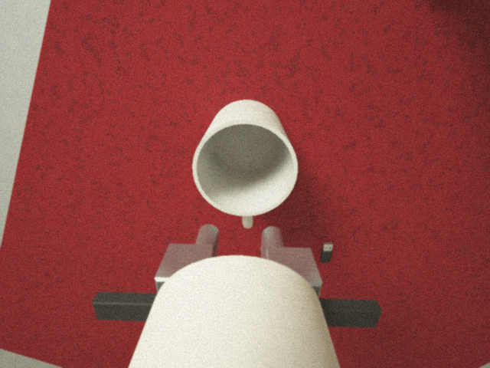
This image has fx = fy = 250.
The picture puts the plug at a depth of 348 mm.
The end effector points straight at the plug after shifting 117 mm right and 144 mm down.
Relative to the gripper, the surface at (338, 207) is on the right.
